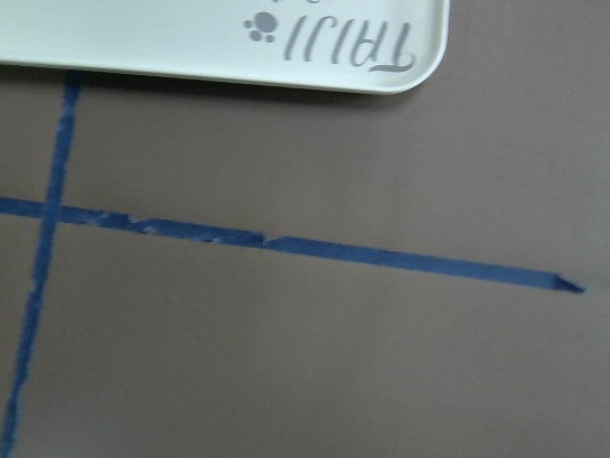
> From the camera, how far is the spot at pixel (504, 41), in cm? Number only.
31.5
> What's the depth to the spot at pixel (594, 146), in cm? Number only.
31.2
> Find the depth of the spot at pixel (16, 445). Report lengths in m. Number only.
0.306
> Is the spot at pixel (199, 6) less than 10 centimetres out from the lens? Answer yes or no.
No
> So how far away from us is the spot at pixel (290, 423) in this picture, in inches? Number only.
12.0
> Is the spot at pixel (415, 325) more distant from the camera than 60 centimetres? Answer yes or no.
No
